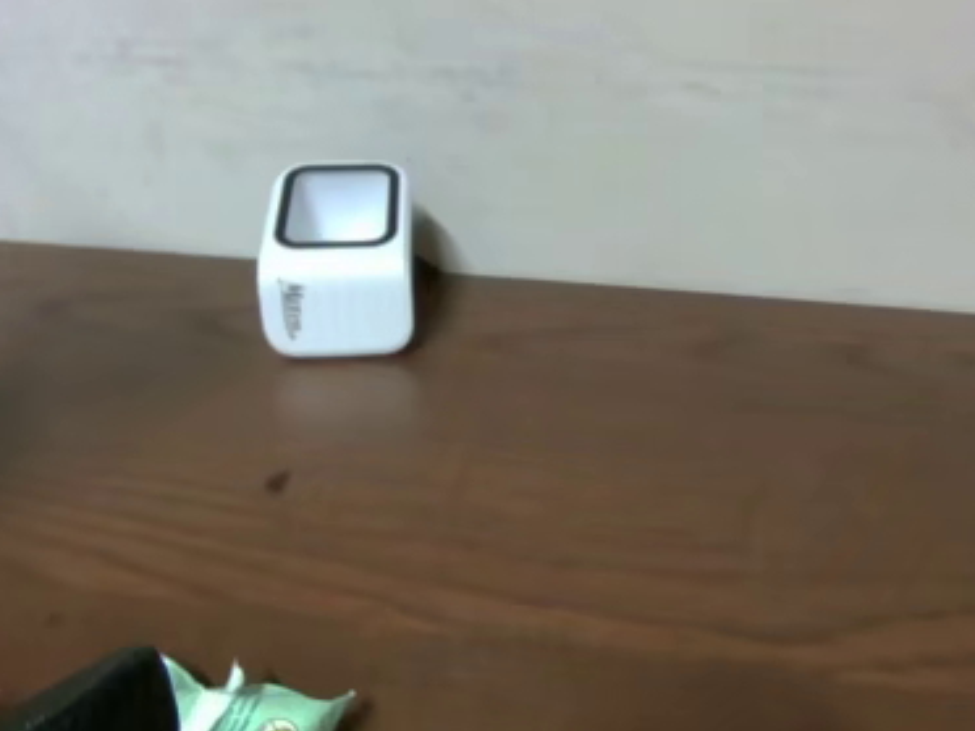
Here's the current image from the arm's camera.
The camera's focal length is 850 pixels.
Q: Is the white barcode scanner's pixel x-coordinate greater than half the image width? Answer in JSON.
A: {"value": "no"}
Q: To move the white barcode scanner toward the middle of the image, do I slide it left or right? Answer in JSON.
A: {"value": "right"}
